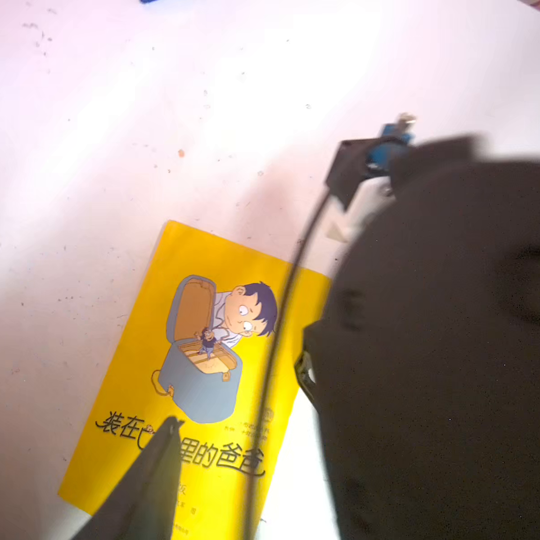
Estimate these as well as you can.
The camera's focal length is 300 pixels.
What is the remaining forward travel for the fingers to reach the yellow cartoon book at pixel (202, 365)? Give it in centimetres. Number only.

11.9

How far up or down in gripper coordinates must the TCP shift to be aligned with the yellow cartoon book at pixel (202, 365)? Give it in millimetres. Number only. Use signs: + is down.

88

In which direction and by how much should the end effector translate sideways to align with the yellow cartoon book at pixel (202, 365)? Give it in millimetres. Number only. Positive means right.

-39

